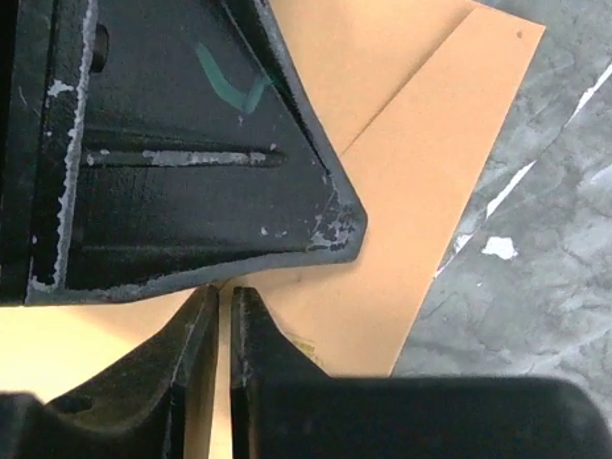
**dist the point at (x=293, y=277) to the point at (x=430, y=66) (cm)?**
Approximately 6.2 centimeters.

**What's the range from the camera to the point at (x=430, y=41) (cm)?**
Around 13.8 centimeters.

**depth from camera for the point at (x=430, y=66)
Use cm.**
Approximately 14.0 centimeters.

**depth of the point at (x=569, y=7)
Use cm.**
Around 14.0 centimeters.

**how far away is the point at (x=400, y=21) from the camera in this shot
Use cm.**
Somewhere near 13.7 centimeters.

**how far is it the point at (x=453, y=170) to the point at (x=569, y=7)
Use cm.**
Roughly 4.6 centimeters.

**What's the depth to the point at (x=479, y=65) (cm)?**
14.0 centimeters, roughly.

**So how far away from us is the point at (x=293, y=277) in this picture (cm)?**
Depth: 15.2 centimeters.

